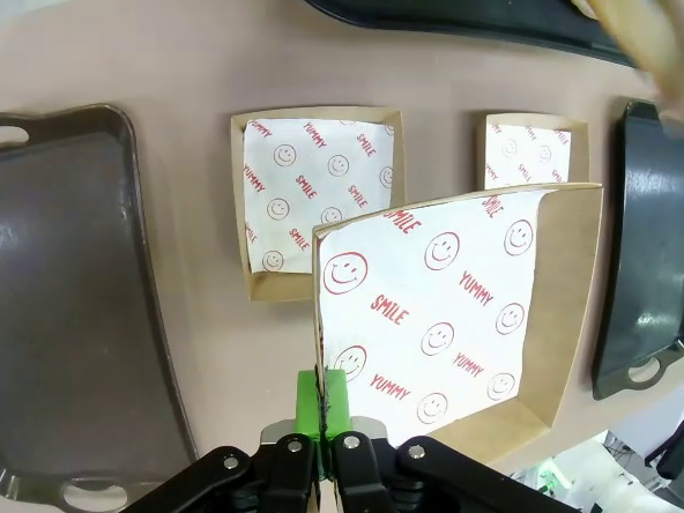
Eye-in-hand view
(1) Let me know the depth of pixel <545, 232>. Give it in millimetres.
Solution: Roughly 184 mm from the viewpoint.
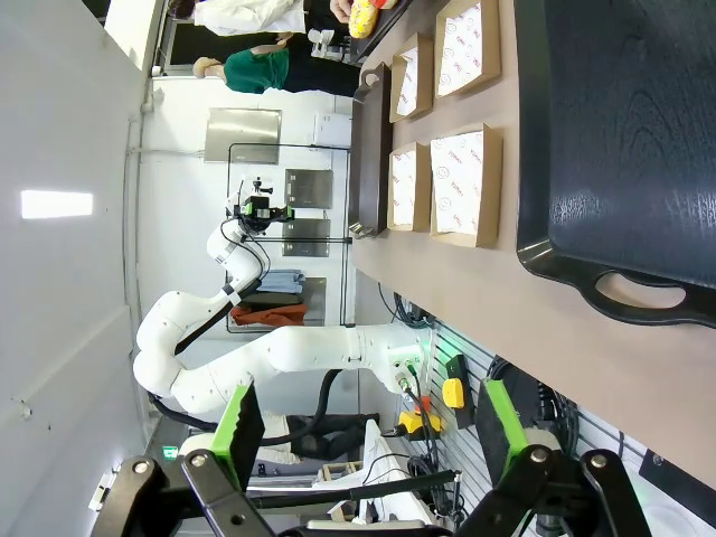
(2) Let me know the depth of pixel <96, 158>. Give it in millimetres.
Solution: Roughly 2762 mm from the viewpoint.
